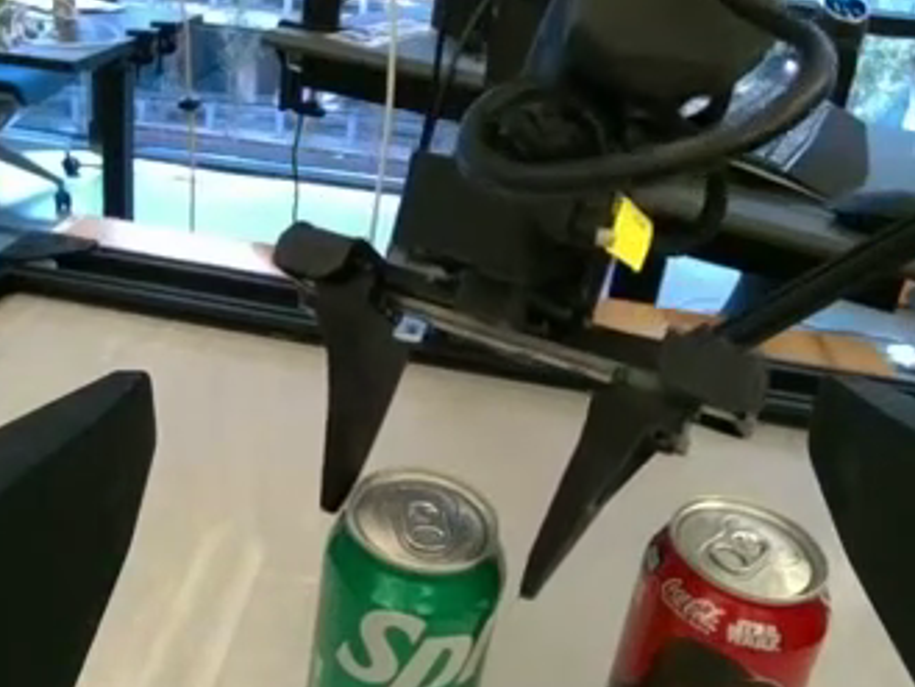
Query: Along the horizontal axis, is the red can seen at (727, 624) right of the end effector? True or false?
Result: true
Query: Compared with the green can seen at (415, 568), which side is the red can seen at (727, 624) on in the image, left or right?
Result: right
